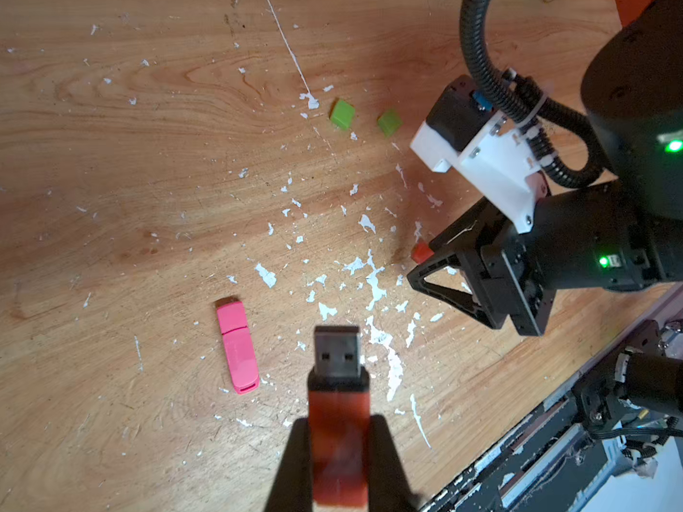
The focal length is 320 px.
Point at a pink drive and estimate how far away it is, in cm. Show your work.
Position in the image: (238, 352)
Edges: (228, 299), (248, 392)
Apparent span = √((248 - 228)² + (392 - 299)²) = 95 px
True span ≈ 6.3 cm
Distance from the camera = focal length × true span / apparent span = 320 × 6.3 / 95 = 21.2 cm
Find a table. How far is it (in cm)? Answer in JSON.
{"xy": [24, 220], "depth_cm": 19.0}
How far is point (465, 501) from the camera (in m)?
0.308
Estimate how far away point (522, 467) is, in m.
0.343
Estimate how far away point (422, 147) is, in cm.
23.1
